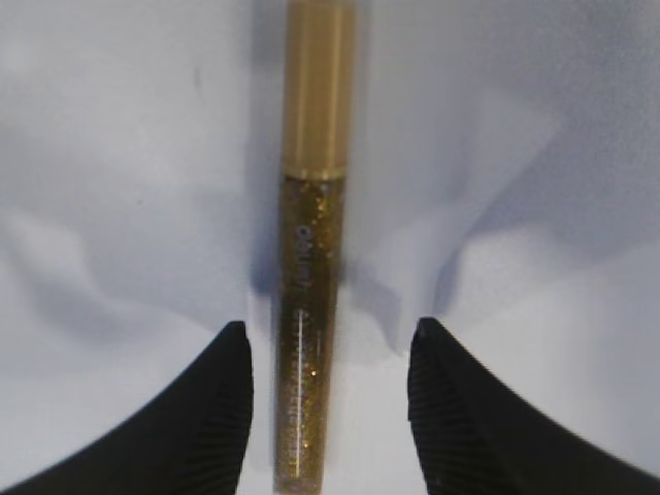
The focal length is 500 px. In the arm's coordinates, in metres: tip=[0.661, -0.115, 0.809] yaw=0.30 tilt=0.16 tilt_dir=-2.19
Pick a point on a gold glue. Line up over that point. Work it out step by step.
Gold glue: at (309, 258)
Where the gripper would land: (327, 334)
Gap right in the picture ≈ -0.005 m
Gap up in the picture ≈ 0.021 m
Picture right, in the arm's axes = (cos(yaw), sin(yaw)) = (cos(0.30), sin(0.30)) = (0.955, 0.296)
Picture up, in the arm's axes = (-sin(yaw), cos(yaw)) = (-0.296, 0.955)
Move = gap right × picture right + gap up × picture up = -0.005 × (0.955, 0.296) + 0.021 × (-0.296, 0.955) = (-0.011, 0.019) m
Goal = tip + move = (0.661, -0.115) + (-0.011, 0.019) = (0.650, -0.096) m
Length of the move = √((-0.011)² + 0.019²) = 0.022 m
Lined up to begin with (within 0.02 m)? 0.022 ≥ 0.02, so no
